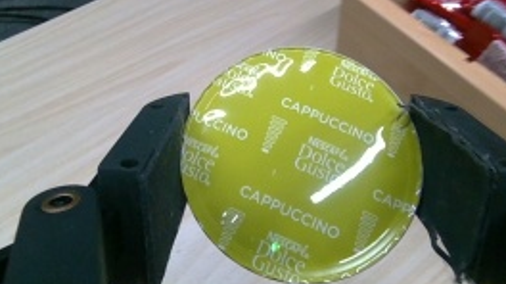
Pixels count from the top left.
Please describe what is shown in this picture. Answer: A black gripper holds a yellow-green Nescafé Dolce Gusto Cappuccino capsule above a light wood-grain surface, with part of a brown box containing red and silver items at the upper right.
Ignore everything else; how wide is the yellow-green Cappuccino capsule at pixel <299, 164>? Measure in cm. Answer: 4.7
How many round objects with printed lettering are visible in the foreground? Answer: One.
